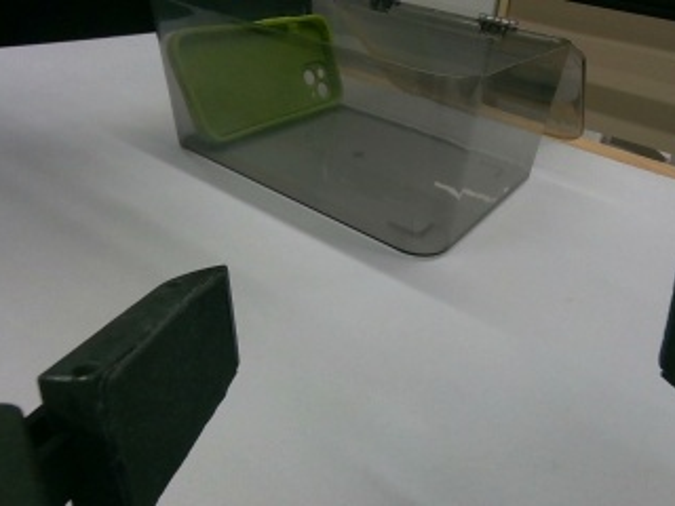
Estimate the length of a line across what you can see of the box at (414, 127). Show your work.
Real size ≈ 34.0 cm
Opposite edges: (178, 127), (581, 127)
Size in pixels = 581 − 178 = 403 px
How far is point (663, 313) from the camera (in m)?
0.238
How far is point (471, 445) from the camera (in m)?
0.164
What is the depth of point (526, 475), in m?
0.157
